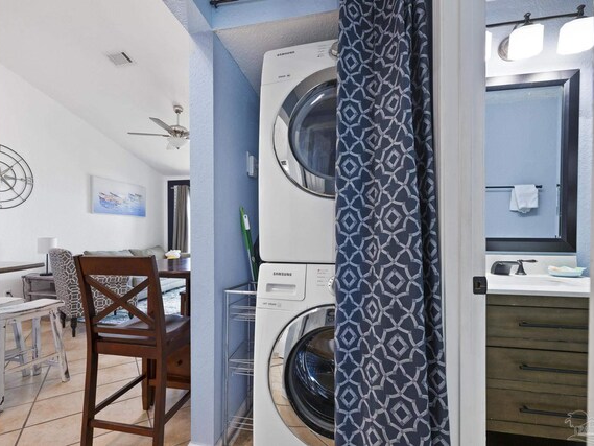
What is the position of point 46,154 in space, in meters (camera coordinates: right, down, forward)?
(-3.38, -0.93, 4.11)

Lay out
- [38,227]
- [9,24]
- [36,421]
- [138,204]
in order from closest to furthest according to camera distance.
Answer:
[36,421], [9,24], [38,227], [138,204]

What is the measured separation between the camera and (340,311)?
1.09m

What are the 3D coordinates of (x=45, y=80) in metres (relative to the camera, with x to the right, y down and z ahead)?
(-3.13, -1.76, 3.80)

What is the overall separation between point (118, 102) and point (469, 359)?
4.76 meters

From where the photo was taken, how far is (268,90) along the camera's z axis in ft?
4.49

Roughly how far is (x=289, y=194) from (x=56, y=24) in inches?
128

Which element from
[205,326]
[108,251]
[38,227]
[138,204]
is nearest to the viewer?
[205,326]

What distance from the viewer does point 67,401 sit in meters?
1.99

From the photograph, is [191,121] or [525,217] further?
[525,217]

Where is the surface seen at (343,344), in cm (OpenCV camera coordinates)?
(16, 42, 108)

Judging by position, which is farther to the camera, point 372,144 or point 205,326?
point 205,326

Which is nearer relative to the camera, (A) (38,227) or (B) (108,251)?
(A) (38,227)

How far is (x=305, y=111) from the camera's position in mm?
1360

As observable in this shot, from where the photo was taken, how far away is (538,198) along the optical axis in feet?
6.07

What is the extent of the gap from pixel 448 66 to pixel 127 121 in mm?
4832

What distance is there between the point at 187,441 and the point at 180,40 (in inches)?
123

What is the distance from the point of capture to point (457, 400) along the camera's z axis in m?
1.04

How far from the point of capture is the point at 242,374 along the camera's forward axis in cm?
171

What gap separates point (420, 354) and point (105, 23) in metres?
3.55

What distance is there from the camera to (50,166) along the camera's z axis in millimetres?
4173

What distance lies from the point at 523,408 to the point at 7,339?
4262 mm

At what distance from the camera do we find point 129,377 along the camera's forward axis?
2290mm
